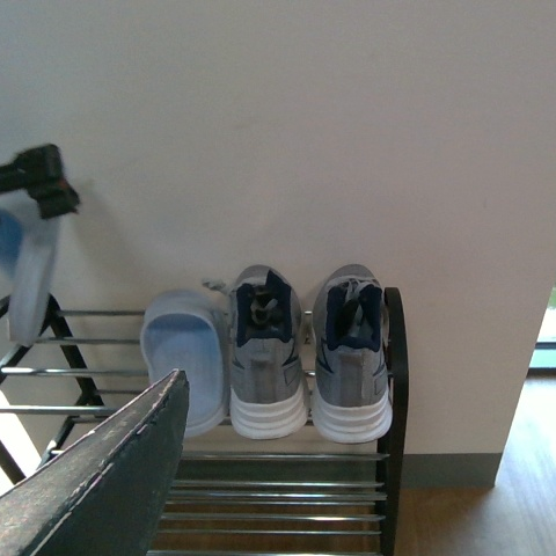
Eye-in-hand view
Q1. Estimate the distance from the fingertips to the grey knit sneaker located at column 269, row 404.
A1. about 17.1 inches

